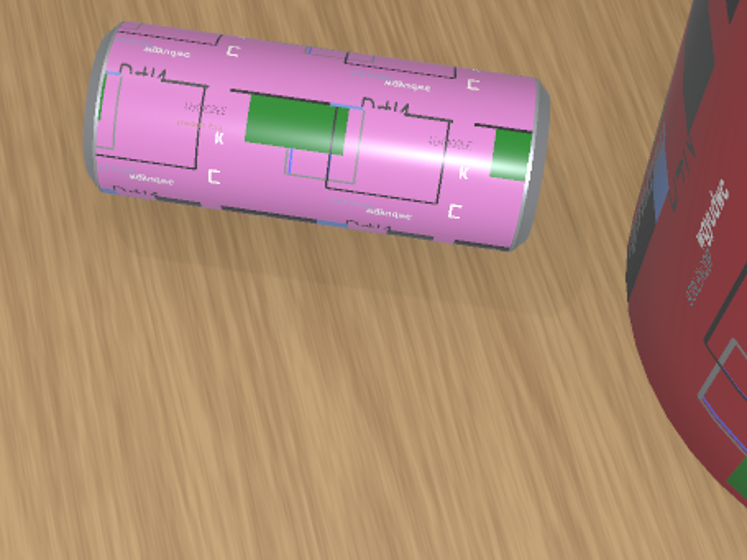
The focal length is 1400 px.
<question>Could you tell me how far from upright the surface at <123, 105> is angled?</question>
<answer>63°.</answer>
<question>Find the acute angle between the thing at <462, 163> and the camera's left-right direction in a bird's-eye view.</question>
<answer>8°.</answer>
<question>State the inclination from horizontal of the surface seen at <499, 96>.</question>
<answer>18°.</answer>
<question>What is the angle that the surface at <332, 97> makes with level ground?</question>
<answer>2°.</answer>
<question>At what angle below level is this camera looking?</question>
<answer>67°.</answer>
